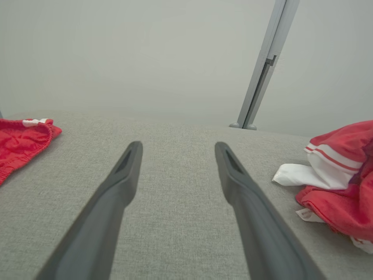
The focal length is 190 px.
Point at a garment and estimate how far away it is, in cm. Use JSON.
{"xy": [371, 183], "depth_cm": 18.9}
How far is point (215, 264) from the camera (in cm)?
17.8
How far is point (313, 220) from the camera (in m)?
0.228
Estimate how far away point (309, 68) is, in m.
0.627
